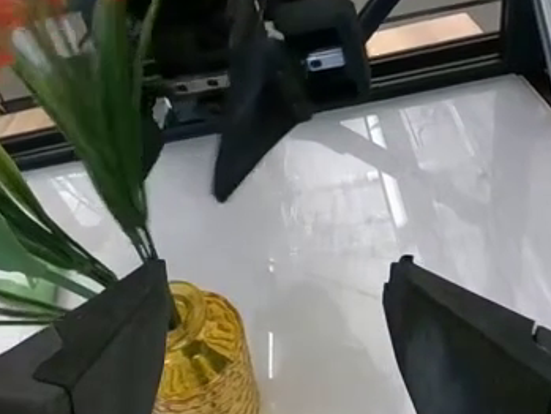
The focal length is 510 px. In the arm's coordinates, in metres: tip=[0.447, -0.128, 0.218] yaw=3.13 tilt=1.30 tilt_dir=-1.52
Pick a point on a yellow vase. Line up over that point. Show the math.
Yellow vase: at (207, 394)
Going straight down, the gripper lands: below the picture
Error right in the picture ≈ -0.058 m
Error up in the picture ≈ 0.076 m
Picture right, in the arm's axes = (cos(yaw), sin(yaw)) = (cos(3.13), sin(3.13)) = (-1.000, 0.012)
Picture up, in the arm's axes = (-sin(yaw), cos(yaw)) = (-0.012, -1.000)
Move = error right × picture right + error up × picture up = -0.058 × (-1.000, 0.012) + 0.076 × (-0.012, -1.000) = (0.057, -0.077) m
New position = tip + move = (0.447, -0.128) + (0.057, -0.077) = (0.504, -0.205) m
Distance to move = √(0.057² + (-0.077)²) = 0.096 m
Already lined up (within 0.02 m)? 0.096 ≥ 0.02, so no
